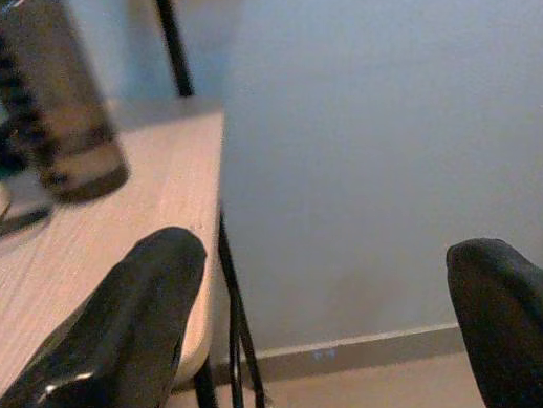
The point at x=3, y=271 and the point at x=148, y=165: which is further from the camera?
the point at x=148, y=165
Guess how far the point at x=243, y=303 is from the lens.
33.0 in
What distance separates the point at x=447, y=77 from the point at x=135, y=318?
25.3 in
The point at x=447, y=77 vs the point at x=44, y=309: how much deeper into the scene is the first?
14.7 in
